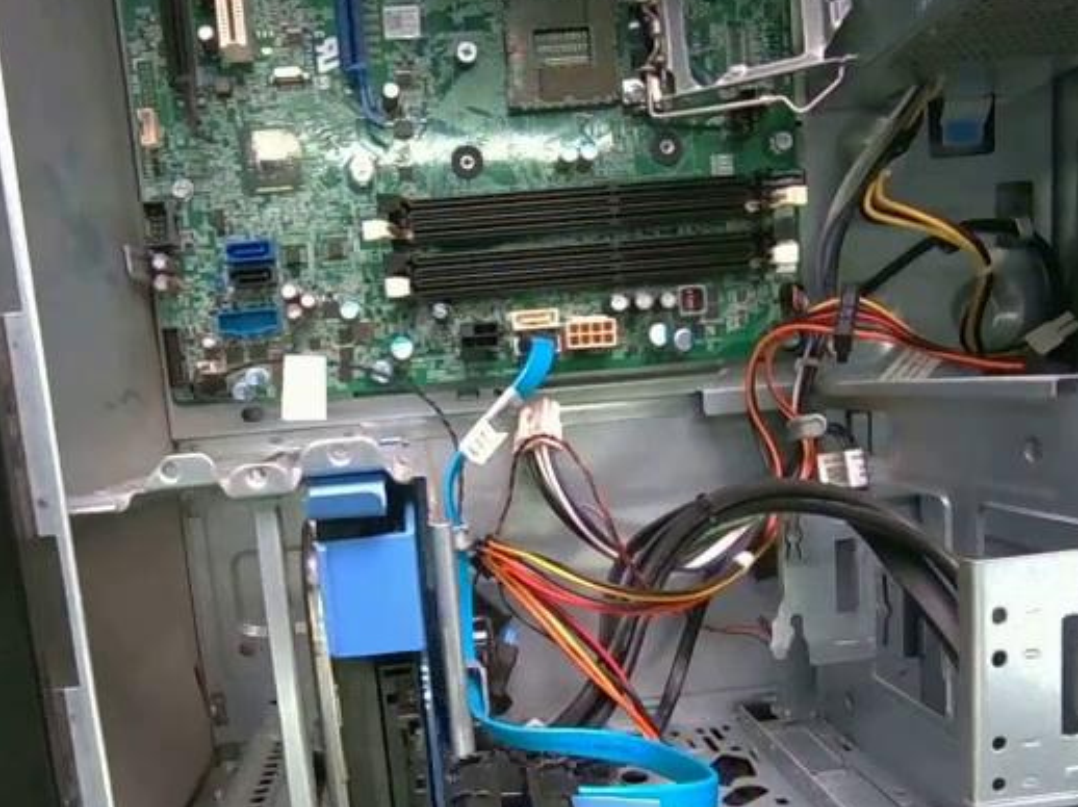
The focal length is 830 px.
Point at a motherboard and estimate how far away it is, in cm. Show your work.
Position in the image: (402, 181)
Endpoints: (141, 197), (796, 158)
Span in the image = sqrt((796 - 141)^2 + (197 - 158)^2) = 656 px
True span: about 24.6 cm
Distance = focal length * true span / span in the image = 830 * 24.6 / 656 = 31.1 cm
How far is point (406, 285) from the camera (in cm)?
28.8
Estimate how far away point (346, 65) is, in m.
0.29
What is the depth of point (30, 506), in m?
0.16
